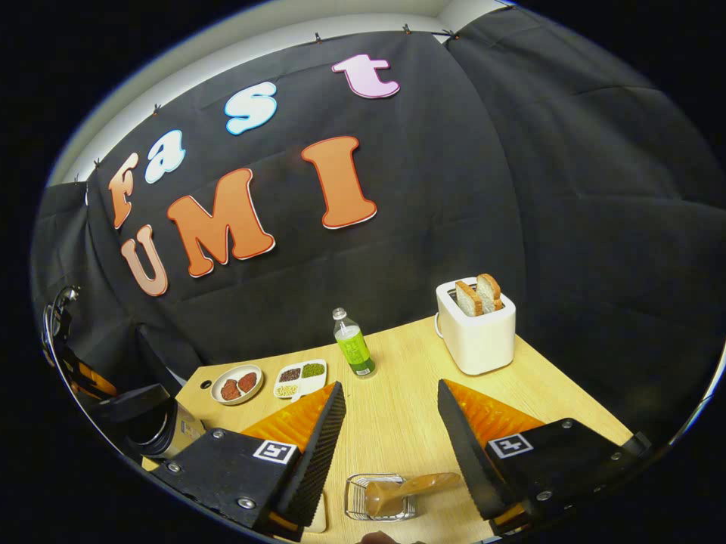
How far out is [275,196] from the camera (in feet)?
2.19

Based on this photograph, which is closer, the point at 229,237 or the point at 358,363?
the point at 358,363

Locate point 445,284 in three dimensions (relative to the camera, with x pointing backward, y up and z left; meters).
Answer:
(-0.572, -0.035, -0.203)

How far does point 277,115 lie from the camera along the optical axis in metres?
0.59

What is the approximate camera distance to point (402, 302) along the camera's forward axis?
2.553 feet

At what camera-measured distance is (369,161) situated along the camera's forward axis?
0.66 m

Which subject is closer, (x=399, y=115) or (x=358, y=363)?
(x=358, y=363)

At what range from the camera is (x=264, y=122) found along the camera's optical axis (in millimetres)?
590

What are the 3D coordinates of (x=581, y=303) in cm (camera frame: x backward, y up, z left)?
(-51.0, -10.5, -66.3)

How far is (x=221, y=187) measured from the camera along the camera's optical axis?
628 millimetres

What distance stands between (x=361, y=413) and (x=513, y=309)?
1.245 feet

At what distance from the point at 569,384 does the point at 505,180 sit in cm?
73.1

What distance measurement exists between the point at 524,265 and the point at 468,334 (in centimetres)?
57.7

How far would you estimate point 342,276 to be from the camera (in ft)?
2.45

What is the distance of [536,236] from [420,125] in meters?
0.56

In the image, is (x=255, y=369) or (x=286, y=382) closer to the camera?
(x=286, y=382)

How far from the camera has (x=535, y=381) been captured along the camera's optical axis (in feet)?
1.08
